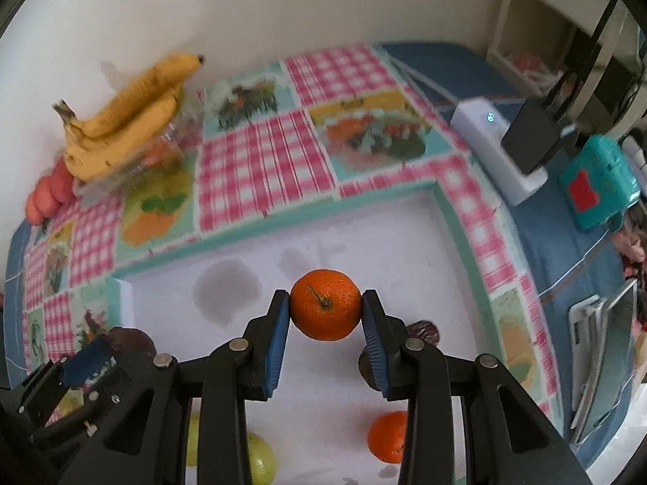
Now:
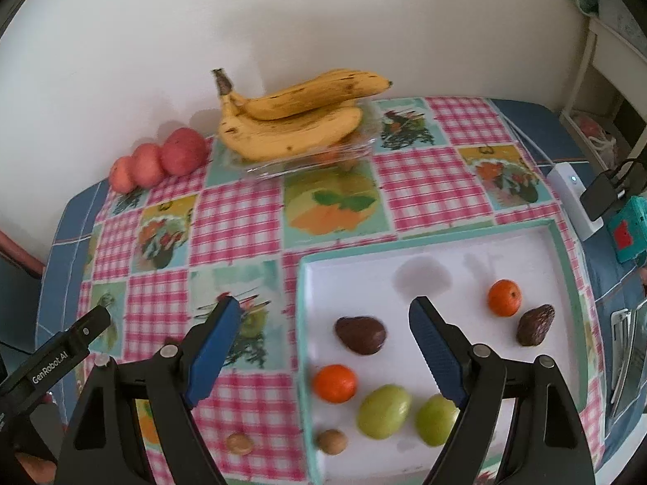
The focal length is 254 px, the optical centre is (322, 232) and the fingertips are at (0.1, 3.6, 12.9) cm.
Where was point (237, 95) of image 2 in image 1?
[75, 121]
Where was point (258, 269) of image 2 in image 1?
[103, 286]
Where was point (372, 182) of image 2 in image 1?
[191, 175]
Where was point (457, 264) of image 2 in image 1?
[271, 266]
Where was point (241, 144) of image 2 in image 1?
[77, 169]
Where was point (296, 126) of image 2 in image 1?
[118, 137]
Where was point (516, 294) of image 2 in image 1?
[341, 303]
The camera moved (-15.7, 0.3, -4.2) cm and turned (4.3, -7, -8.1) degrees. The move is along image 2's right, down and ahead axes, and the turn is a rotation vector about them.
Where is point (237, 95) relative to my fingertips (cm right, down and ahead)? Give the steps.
Same point in image 1: (75, 121)
Lens distortion: too large to triangulate
Depth ~ 26.3 cm
Right of the camera ~ -10.4 cm
Down from the camera ~ -16.6 cm
Offset = (right, down, depth) - fingertips = (-10.4, -16.6, 26.3) - (0.1, 3.6, 12.9) = (-10.5, -20.2, 13.4) cm
Between the fingers? no
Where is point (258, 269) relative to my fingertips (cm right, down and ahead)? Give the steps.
Same point in image 1: (103, 286)
Lens distortion: too large to triangulate
Depth ~ 26.4 cm
Right of the camera ~ -6.9 cm
Down from the camera ~ 4.0 cm
Offset = (right, down, depth) - fingertips = (-6.9, 4.0, 26.4) - (0.1, 3.6, 12.9) = (-7.0, 0.4, 13.5) cm
Between the fingers? no
